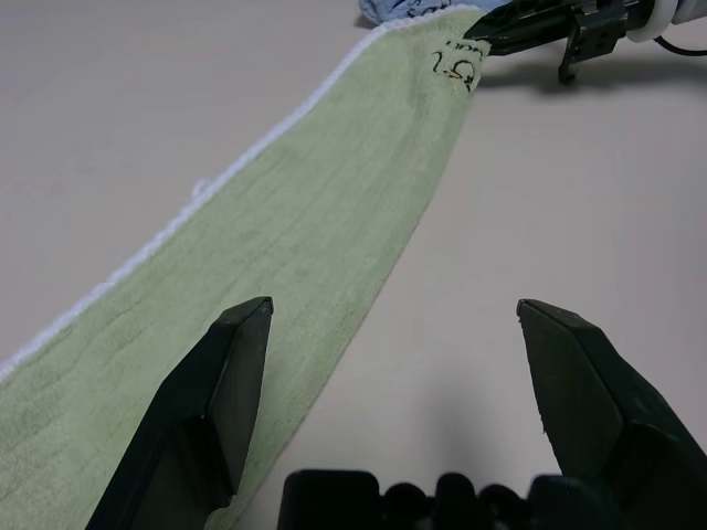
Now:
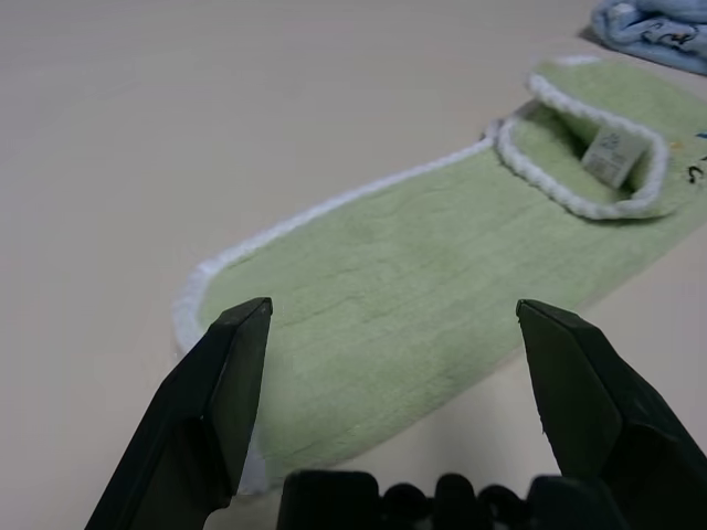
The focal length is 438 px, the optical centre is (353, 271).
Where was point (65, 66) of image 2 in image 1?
out of view
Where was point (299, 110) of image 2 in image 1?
[79, 196]
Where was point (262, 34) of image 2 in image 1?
[17, 114]
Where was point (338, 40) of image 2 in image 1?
[110, 96]
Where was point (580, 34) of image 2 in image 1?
[357, 24]
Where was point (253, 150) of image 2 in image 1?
[30, 265]
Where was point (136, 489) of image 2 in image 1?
on the gripper
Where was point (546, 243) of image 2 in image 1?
[368, 261]
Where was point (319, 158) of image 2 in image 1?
[112, 248]
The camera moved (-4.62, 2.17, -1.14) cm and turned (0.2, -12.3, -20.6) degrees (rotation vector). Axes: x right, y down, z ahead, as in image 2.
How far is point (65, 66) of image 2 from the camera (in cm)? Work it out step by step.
In image 1: out of view, so can't triangulate
Depth by eye ≈ 34.0 cm
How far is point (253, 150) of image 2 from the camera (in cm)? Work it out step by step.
In image 1: (30, 265)
Lens distortion: small
Corrected for the turn = (30, 265) rotated by (-0.2, 12.3, 20.6) degrees = (174, 182)
Shift in x = 174 - 253 = -79 px
Pixels from centre = 174 - 353 = -179 px
Depth = (focal length · move right - pixels from centre · move ahead) / shift = (438 · (-4.62) - (-179) · (-1.14)) / (-79) = (-2023.56 - 204.06) / (-79) = -2227.62 / (-79) = 28.2 cm
